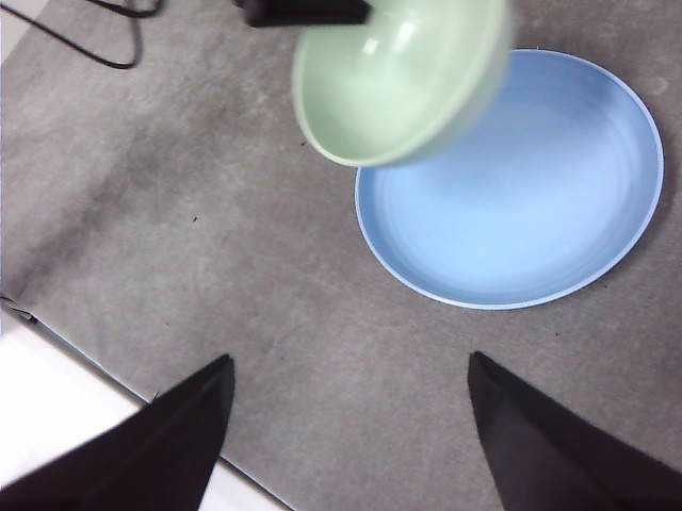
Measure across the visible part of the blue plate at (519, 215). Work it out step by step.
Physical span ≈ 19.2 cm
Opposite edges: (402, 281), (640, 100)
Span in pixels = √((640 − 402)² + (281 − 100)²) = 299 px
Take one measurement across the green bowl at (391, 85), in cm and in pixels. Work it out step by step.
Physical span ≈ 12.4 cm
Opposite edges: (293, 83), (500, 83)
Span in pixels = 500 − 293 = 207 px
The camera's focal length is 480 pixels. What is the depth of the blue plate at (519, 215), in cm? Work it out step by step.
Distance from the camera = focal length × physical span ÷ span in pixels = 480 × 19.2 ÷ 299 = 30.8 cm
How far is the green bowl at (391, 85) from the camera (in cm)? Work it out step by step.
Distance from the camera = focal length × physical span ÷ span in pixels = 480 × 12.4 ÷ 207 = 28.8 cm
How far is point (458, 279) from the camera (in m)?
0.331
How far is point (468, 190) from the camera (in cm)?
35.7
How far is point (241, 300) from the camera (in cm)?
39.7
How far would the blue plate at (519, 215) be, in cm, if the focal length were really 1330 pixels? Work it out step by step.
Distance from the camera = focal length × physical span ÷ span in pixels = 1330 × 19.2 ÷ 299 = 85.4 cm
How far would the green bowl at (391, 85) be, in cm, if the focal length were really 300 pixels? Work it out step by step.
Distance from the camera = focal length × physical span ÷ span in pixels = 300 × 12.4 ÷ 207 = 18.0 cm
